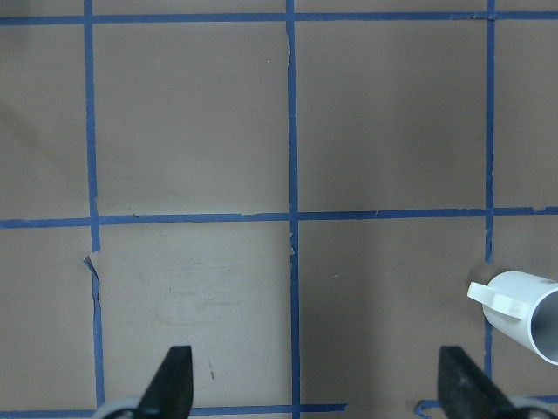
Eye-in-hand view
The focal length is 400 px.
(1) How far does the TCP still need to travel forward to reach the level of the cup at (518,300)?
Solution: Approximately 10 inches.
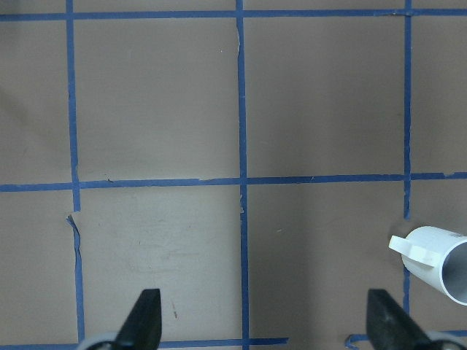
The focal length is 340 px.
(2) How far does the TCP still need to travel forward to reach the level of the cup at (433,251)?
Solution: Approximately 10 inches.
